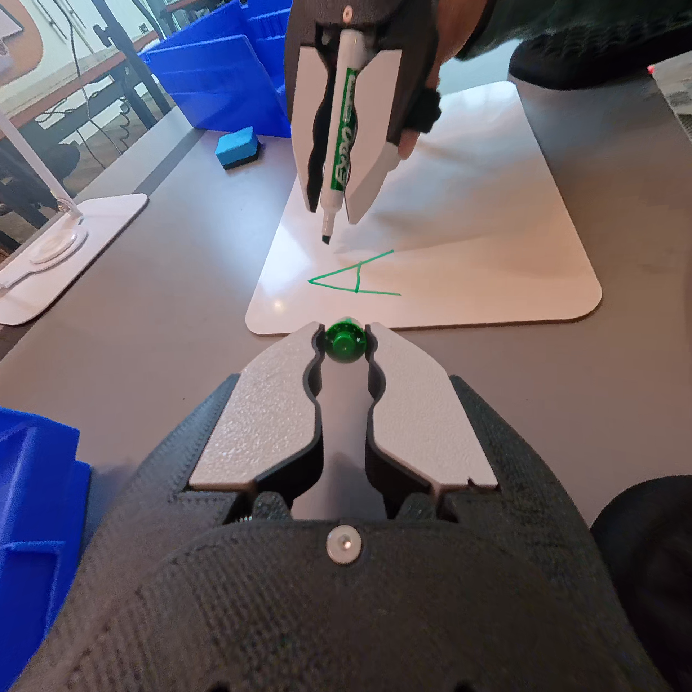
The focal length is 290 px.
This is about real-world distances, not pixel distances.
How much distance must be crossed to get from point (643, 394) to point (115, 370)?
13.36 inches

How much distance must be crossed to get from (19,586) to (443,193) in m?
0.339

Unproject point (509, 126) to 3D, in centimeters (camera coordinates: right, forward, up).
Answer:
(15.3, 27.2, 20.6)

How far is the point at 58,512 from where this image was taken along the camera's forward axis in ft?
0.480

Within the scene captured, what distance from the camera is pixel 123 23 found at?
3.812 m

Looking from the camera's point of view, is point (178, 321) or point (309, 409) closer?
point (309, 409)

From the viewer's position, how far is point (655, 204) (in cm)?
18.7

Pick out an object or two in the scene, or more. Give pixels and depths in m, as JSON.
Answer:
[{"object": "green cap", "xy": [344, 344], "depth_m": 0.119}]

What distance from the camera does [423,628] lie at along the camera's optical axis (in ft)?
0.135

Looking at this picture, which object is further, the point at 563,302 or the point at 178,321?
the point at 178,321

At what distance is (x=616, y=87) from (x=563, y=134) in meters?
0.083

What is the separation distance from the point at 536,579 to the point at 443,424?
0.117 ft

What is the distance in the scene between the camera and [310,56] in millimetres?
182

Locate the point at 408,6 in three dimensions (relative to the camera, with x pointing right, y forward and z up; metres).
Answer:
(0.032, 0.149, 0.174)

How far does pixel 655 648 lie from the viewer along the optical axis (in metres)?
0.086

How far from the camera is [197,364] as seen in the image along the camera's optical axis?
0.215 metres

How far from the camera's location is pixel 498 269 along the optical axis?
0.624 feet

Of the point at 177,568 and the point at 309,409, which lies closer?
the point at 177,568
